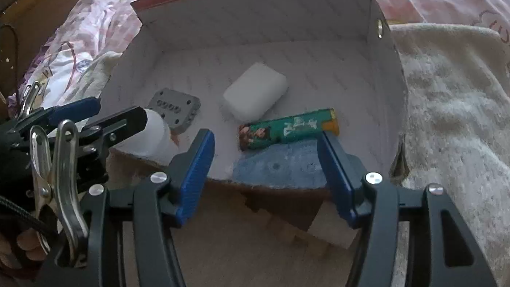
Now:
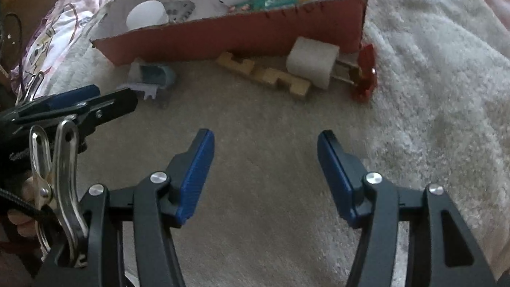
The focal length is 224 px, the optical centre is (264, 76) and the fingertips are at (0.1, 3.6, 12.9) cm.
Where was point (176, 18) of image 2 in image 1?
[179, 120]
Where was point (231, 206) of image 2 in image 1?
out of view
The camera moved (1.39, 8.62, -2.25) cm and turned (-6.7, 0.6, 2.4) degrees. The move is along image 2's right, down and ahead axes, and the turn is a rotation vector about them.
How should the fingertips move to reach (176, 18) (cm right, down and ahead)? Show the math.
In image 1: (179, 120)
Lens distortion: too large to triangulate
Estimated depth ~ 22.7 cm
Right of the camera ~ -9.6 cm
Down from the camera ~ -6.4 cm
From the fingertips = (right, down, depth) - fingertips = (-9.6, -6.4, 22.7) - (0.1, 3.6, 12.9) = (-9.7, -10.0, 9.8) cm
Is that point where the fingertips would close? no
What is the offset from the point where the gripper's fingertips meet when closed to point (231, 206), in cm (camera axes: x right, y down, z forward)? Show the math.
In image 1: out of view, so can't triangulate
Estimated depth ~ 12.1 cm
Right of the camera ~ -2.0 cm
Down from the camera ~ 8.1 cm
From the fingertips = (right, down, depth) - fingertips = (-2.0, 8.1, 12.1) - (0.1, 3.6, 12.9) = (-2.1, 4.5, -0.8) cm
Is that point where the fingertips would close? no
